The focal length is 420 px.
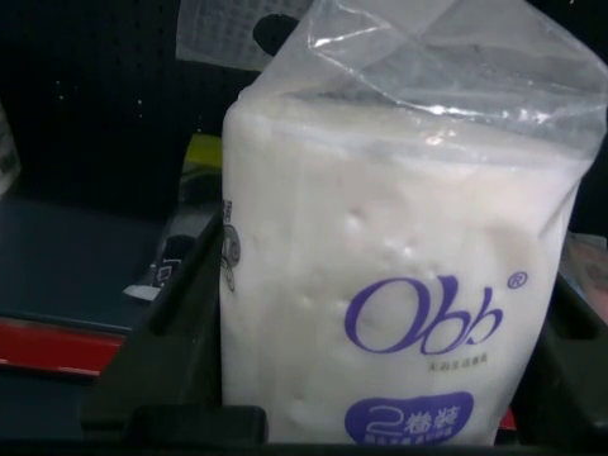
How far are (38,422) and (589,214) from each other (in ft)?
3.02

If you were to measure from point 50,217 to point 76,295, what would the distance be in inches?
3.91

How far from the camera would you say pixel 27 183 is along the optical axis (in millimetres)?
446

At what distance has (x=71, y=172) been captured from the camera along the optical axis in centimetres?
46.7

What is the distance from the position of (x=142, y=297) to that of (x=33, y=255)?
0.12 metres

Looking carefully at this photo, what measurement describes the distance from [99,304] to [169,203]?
0.14 m

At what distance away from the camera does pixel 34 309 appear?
367 mm

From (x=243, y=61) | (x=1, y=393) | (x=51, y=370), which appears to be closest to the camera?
(x=51, y=370)

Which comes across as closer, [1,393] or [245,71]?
[245,71]

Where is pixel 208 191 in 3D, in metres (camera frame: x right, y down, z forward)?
(-0.103, -0.039, 0.448)

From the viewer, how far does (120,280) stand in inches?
15.76

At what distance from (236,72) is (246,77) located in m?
0.01

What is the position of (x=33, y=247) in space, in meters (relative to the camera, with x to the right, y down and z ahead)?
(-0.259, 0.019, 0.403)

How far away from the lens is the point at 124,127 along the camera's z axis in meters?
0.54

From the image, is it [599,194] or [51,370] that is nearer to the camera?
[51,370]

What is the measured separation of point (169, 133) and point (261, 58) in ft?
0.53

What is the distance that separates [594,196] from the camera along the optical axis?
0.59 m

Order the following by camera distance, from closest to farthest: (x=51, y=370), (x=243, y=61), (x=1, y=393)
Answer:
1. (x=51, y=370)
2. (x=243, y=61)
3. (x=1, y=393)

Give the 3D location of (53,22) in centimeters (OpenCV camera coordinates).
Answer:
(-27.7, -22.9, 46.5)

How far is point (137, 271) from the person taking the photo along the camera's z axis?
41.0cm

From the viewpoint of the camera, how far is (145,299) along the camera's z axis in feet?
1.19

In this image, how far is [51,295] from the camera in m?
0.38

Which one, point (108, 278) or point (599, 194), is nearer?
point (108, 278)
